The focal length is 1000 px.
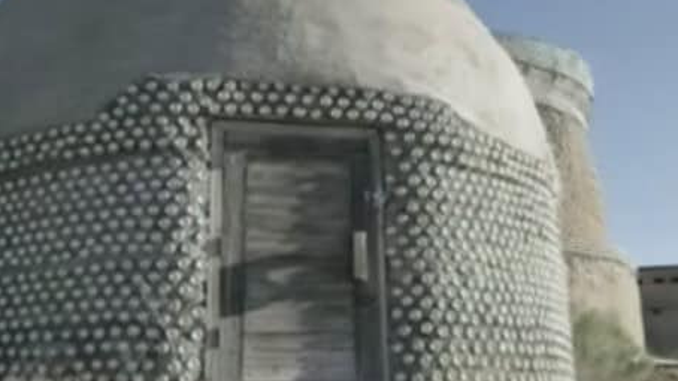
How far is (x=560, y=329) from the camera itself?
924cm

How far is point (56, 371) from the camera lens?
7163mm

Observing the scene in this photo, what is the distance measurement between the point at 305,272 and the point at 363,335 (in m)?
0.64

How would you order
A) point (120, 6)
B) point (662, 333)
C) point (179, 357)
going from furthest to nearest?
point (662, 333), point (120, 6), point (179, 357)

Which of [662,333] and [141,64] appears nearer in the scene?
[141,64]

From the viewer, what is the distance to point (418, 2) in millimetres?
9262

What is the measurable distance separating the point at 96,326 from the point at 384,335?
2099 millimetres

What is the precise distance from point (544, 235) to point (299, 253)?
8.91ft

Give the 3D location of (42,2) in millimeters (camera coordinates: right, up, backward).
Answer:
(-2708, 1719, -9050)

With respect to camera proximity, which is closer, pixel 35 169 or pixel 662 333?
pixel 35 169

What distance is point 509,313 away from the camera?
8.22m

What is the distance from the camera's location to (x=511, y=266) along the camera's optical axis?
8446 mm

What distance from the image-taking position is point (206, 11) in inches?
322

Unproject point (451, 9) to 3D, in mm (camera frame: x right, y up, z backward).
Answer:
(1102, 1770, -9733)

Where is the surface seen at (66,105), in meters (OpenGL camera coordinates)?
(-2.17, 0.68, -7.93)

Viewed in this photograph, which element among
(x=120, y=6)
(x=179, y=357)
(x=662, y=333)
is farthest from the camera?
(x=662, y=333)

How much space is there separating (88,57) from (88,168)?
1.05 metres

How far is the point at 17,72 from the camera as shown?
8482 millimetres

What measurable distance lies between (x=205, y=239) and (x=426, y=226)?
1.73 meters

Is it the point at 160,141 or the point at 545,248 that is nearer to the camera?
the point at 160,141

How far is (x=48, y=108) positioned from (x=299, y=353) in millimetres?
2820

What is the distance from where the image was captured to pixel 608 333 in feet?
47.0

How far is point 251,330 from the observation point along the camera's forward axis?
737cm
